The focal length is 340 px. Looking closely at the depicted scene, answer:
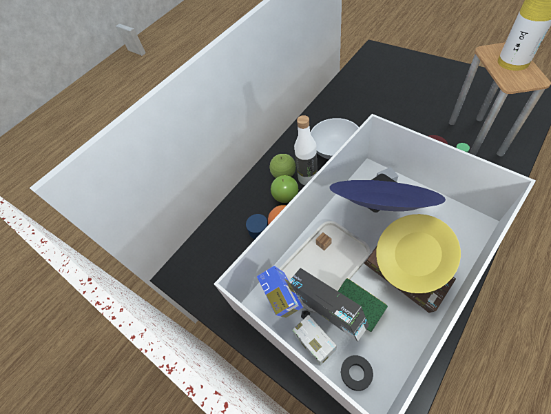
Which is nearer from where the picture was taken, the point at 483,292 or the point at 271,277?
the point at 271,277

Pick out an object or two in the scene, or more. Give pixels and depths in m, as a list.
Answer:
- plate (418,253): 0.729 m
- tray (330,259): 0.861 m
- box (330,303): 0.658 m

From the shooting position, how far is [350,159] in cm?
92.7

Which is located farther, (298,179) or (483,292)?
(483,292)

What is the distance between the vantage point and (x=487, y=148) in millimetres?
997

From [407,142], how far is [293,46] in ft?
1.955

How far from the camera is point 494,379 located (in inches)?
49.36

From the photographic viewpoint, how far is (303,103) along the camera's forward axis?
1450 millimetres

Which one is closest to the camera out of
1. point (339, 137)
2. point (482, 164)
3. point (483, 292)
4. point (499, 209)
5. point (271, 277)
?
point (271, 277)

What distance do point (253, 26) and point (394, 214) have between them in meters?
0.686

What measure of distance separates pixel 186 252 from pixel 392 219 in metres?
0.570

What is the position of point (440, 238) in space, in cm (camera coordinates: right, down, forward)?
(34.8, 6.6, 70.9)

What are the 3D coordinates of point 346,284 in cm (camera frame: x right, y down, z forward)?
(15.9, 17.5, 75.6)

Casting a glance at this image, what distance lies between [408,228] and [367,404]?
376 millimetres

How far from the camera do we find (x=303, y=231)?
3.021 feet

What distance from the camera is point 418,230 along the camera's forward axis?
0.742 meters

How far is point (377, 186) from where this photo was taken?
33.79 inches

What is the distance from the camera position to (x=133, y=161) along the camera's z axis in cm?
85.9
